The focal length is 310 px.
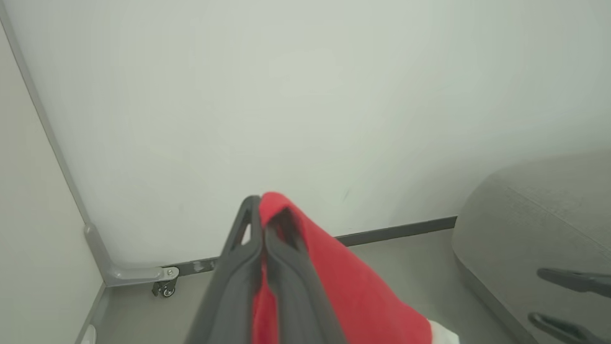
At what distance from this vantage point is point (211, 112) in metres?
0.68

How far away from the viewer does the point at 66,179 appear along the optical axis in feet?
2.06

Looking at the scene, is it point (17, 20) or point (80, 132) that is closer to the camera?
point (17, 20)

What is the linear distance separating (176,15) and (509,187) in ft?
2.49

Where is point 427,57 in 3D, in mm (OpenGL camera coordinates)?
(293, 276, -756)

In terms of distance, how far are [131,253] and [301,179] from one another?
513 millimetres

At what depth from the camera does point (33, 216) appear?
50.7cm

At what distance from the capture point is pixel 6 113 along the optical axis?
464 mm

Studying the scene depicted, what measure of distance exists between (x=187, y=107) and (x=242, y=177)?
22.3 centimetres

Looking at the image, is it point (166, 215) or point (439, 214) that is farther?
point (439, 214)

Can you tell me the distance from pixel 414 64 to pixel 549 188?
37.8 centimetres

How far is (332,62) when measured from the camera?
27.62 inches

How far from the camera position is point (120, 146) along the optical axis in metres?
0.66

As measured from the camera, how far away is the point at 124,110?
0.63 meters

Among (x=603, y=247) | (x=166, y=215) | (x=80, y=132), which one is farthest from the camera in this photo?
(x=166, y=215)

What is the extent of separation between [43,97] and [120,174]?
23.0cm

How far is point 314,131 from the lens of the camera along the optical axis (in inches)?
30.33

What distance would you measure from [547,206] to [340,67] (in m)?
0.48

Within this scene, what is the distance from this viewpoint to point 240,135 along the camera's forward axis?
0.72m

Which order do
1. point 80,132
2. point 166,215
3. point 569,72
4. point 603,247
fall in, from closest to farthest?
point 603,247, point 80,132, point 166,215, point 569,72

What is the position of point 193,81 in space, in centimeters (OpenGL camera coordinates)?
(-24.6, 19.8, -64.0)

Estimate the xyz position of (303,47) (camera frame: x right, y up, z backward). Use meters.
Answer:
(-0.004, 0.276, -0.669)

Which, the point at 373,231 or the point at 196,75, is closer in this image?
the point at 196,75
